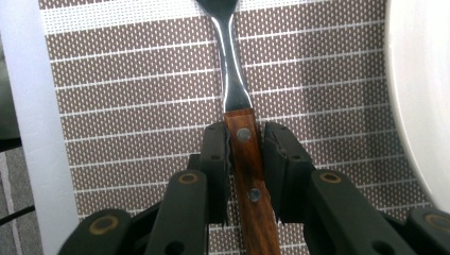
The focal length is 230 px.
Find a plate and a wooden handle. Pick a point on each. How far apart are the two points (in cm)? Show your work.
Plate: at (417, 22), depth ≈ 7.5 cm
Wooden handle: at (254, 198), depth ≈ 9.1 cm
Gap in the image plane ≈ 8.0 cm
Depth gap = 9.1 - 7.5 = 1.6 cm
Total distance = √(gap in the image plane² + depth gap²) = √(8.0² + 1.6²) = 8.2 cm
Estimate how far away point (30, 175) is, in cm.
11.6
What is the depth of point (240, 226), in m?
0.118
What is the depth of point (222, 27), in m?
0.103
